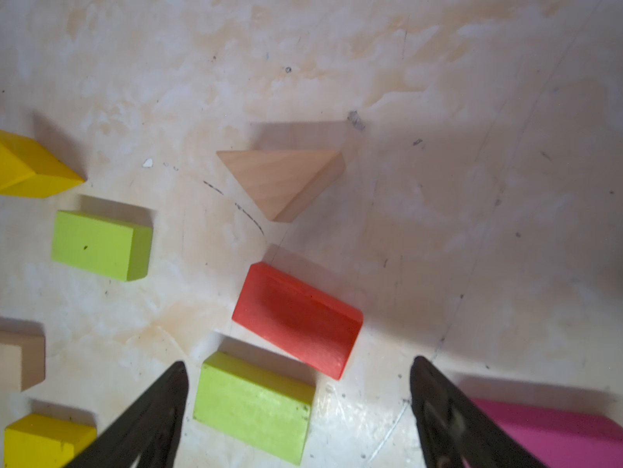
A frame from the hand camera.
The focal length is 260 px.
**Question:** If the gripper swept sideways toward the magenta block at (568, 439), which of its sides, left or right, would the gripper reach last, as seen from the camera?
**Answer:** right

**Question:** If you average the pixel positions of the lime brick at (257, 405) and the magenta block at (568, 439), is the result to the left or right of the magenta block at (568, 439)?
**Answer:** left

